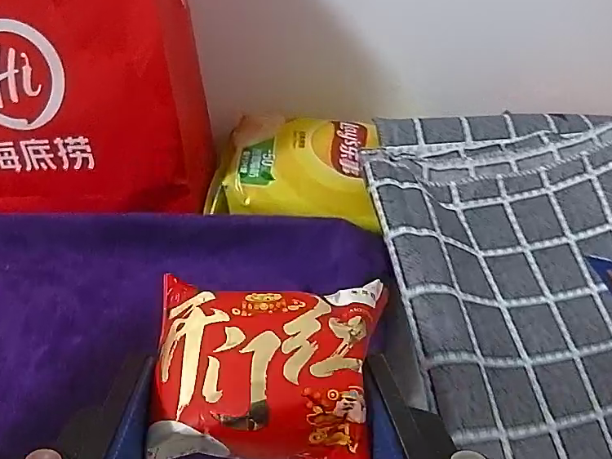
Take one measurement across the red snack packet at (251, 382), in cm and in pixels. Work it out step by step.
Actual size ≈ 4.3 cm
Edges: (155, 379), (362, 386)
Size in pixels = √((362 − 155)² + (386 − 379)²) = 207 px
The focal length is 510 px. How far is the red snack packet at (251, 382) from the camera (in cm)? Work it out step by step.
Distance = focal length × actual size / size in pixels = 510 × 4.3 / 207 = 10.6 cm
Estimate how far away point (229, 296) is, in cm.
11.2
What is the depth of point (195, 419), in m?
0.094
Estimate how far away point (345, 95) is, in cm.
42.2
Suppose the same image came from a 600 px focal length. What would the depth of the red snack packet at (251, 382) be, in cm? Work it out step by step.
Distance = focal length × actual size / size in pixels = 600 × 4.3 / 207 = 12.5 cm
